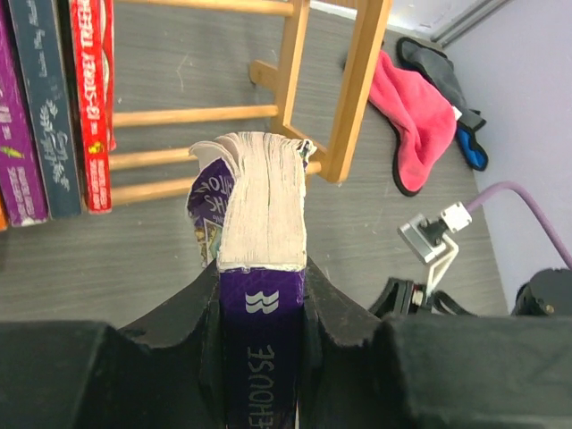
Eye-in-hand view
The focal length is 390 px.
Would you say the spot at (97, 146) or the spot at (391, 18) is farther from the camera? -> spot at (391, 18)
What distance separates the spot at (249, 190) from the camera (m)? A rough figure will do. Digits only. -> 0.13
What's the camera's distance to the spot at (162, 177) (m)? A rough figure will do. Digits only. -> 0.44
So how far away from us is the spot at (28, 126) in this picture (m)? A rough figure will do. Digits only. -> 0.24
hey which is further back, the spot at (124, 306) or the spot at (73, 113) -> spot at (124, 306)
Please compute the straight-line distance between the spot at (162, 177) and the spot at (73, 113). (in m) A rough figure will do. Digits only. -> 0.19
